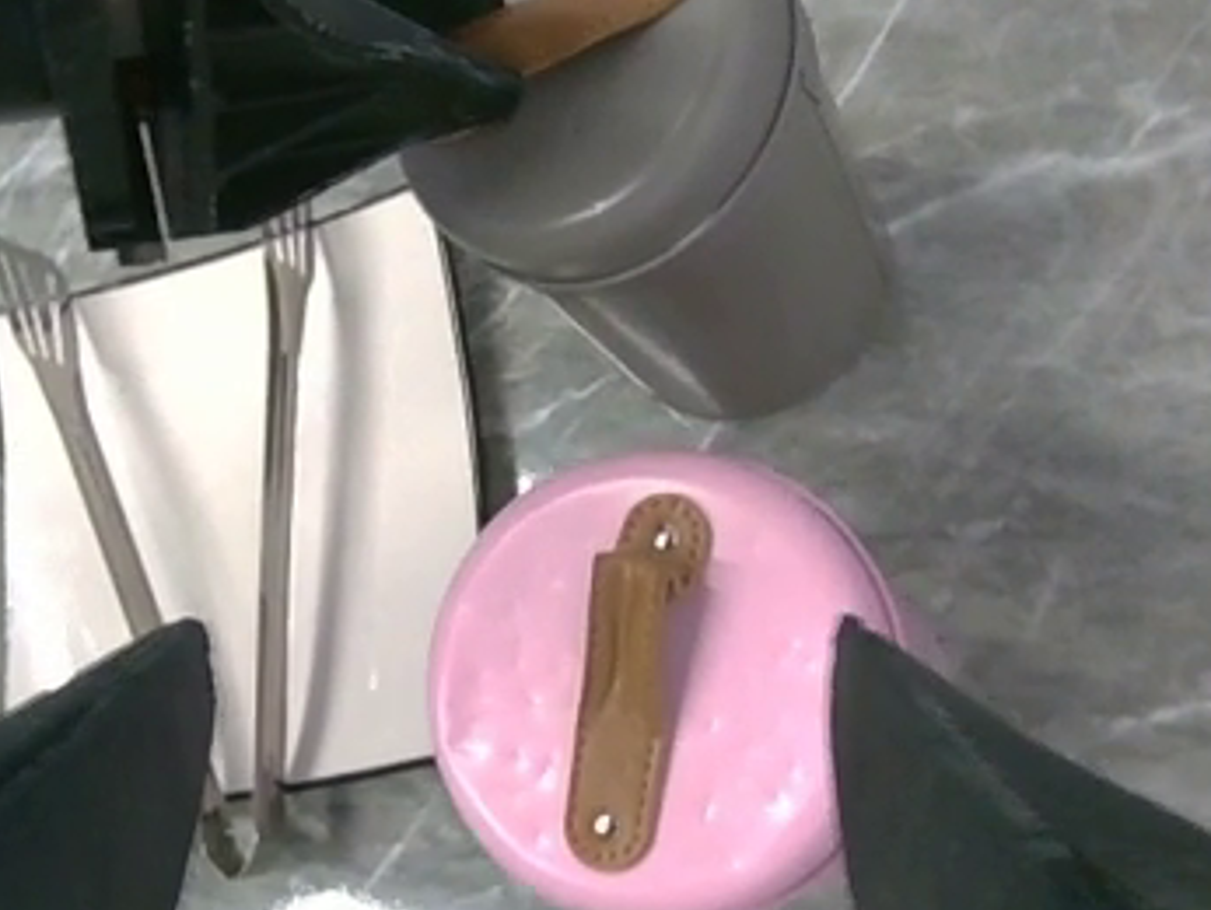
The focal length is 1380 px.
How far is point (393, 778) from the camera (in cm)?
49.8
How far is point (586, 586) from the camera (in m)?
0.310
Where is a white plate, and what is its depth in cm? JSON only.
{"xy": [173, 337], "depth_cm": 56.0}
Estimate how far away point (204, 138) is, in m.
0.267
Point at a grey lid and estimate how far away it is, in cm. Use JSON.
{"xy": [624, 152], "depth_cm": 32.1}
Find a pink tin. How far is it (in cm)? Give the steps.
Location: (750, 817)
Edges: (548, 898), (777, 477)
Span in the image = sqrt((777 - 548)^2 + (898 - 477)^2) = 479 px
True span: about 10.5 cm
Distance from the camera = focal length * true span / span in the image = 1380 * 10.5 / 479 = 30.3 cm
